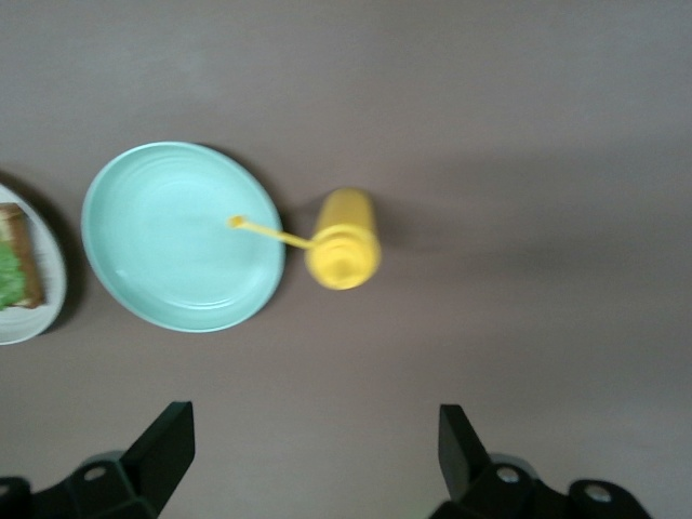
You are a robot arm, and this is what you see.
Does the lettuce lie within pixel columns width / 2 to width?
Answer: no
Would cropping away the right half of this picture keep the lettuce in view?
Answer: yes
